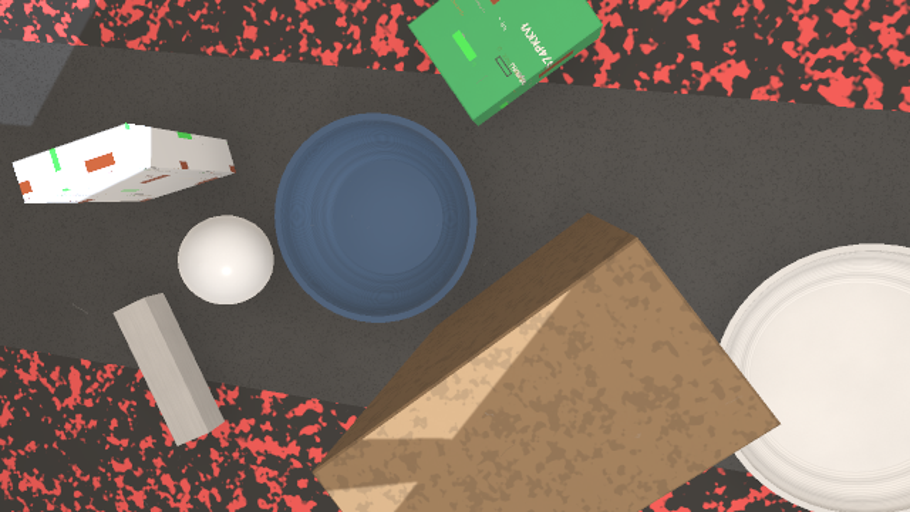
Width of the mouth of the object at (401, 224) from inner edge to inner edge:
11.7 centimetres
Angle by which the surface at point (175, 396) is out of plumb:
90°
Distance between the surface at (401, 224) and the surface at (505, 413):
22.1 centimetres
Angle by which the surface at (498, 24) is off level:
0°
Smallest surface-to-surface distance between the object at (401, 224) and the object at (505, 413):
1.3 centimetres
